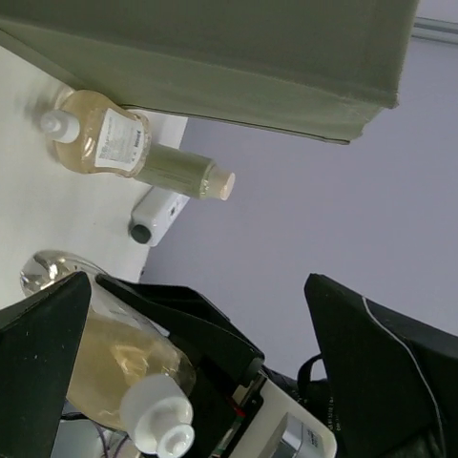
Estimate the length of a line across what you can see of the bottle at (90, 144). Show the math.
Actual span ≈ 8.7 cm
Edge pixels: (76, 172), (112, 102)
Span in pixels = √((112 − 76)² + (172 − 102)²) = 79 px
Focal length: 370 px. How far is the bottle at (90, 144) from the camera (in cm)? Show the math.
Distance = focal length × actual span ÷ span in pixels = 370 × 8.7 ÷ 79 = 40.7 cm
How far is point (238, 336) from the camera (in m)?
0.239
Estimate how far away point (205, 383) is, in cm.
23.9
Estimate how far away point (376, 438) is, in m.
0.091
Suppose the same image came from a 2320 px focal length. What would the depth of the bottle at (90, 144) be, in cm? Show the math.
Distance = focal length × actual span ÷ span in pixels = 2320 × 8.7 ÷ 79 = 255.5 cm
